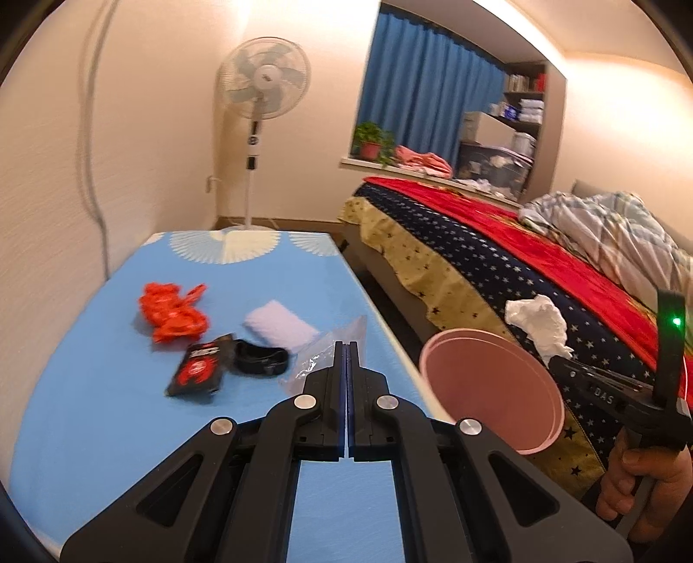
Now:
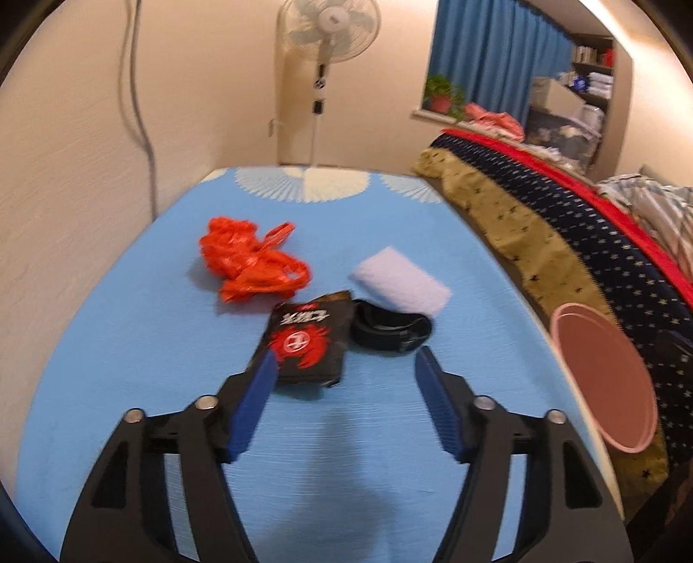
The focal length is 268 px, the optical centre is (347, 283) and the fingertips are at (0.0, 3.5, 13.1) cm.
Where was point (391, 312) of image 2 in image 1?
[261, 347]
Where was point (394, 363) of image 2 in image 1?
[263, 382]
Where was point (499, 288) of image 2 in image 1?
[365, 325]
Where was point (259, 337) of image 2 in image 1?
[177, 366]
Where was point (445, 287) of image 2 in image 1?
[313, 328]
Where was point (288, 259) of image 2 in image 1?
[196, 313]
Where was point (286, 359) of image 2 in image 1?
[190, 378]
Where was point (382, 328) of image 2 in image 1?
[251, 358]
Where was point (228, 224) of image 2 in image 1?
[157, 288]
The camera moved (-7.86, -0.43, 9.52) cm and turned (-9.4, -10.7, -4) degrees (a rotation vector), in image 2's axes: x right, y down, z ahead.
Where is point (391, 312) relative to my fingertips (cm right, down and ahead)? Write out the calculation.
In image 1: (261, 347)
Lens distortion: too large to triangulate
Estimated depth ≈ 20.6 cm
Right of the camera = (x − centre x) × depth ÷ focal length = (391 − 347) × 20.6 ÷ 268 = 3.4 cm
Down from the camera = (y − centre y) × depth ÷ focal length = (312 − 283) × 20.6 ÷ 268 = 2.2 cm
From the fingertips = (right, down, depth) − fingertips = (3.4, 2.2, 20.6) − (0.0, 3.5, 13.1) = (3.4, -1.3, 7.5) cm
Would closing now pinch that exact spot? no
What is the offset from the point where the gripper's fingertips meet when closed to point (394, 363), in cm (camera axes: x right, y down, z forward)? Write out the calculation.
In image 1: (263, 382)
Lens distortion: too large to triangulate
Estimated depth ≈ 19.3 cm
Right of the camera ≈ 3.6 cm
Down from the camera ≈ 6.1 cm
From the fingertips = (right, down, depth) − fingertips = (3.6, 6.1, 19.3) − (0.0, 3.5, 13.1) = (3.6, 2.6, 6.2) cm
Would closing now pinch that exact spot? no
